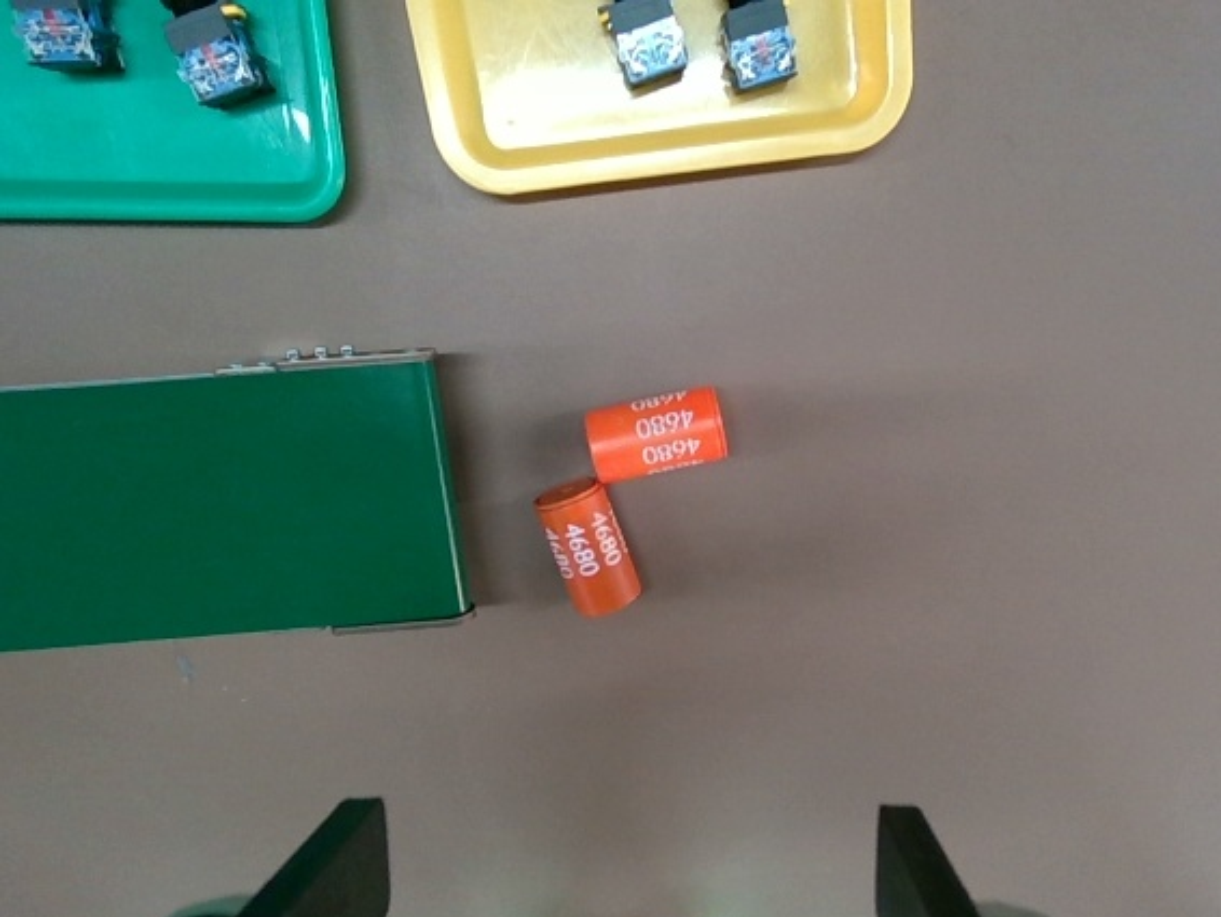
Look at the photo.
Which side of the frame, left or right, holds the green tray at (121, 145)?
left

If the green tray at (121, 145) were pushed sideways toward the image's middle, would it go right or left?
right

